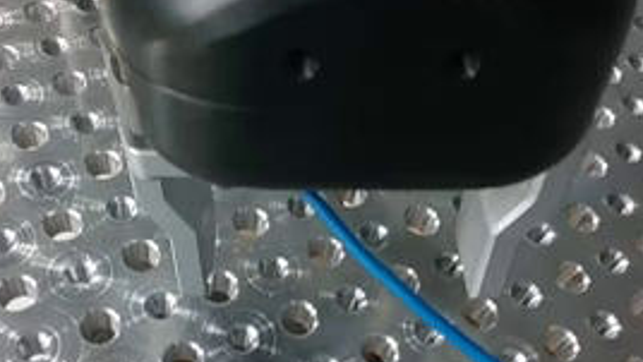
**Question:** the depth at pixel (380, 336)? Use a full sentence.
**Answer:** Seen from the camera, pixel (380, 336) lies at a depth of 170 millimeters.

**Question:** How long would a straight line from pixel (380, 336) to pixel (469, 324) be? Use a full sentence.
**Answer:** Pixel (469, 324) lies at a distance from pixel (380, 336) of about 23 millimeters.

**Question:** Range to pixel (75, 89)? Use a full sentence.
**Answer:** Pixel (75, 89) sits 198 millimeters from the camera.

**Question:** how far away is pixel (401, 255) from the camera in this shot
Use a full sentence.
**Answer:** The range from the camera to pixel (401, 255) is 184 millimeters.

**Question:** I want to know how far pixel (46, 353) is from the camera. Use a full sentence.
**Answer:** Pixel (46, 353) appears at a camera distance of 153 millimeters.

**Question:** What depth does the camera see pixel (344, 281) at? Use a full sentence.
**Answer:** In this image, the depth of pixel (344, 281) is roughly 176 millimeters.

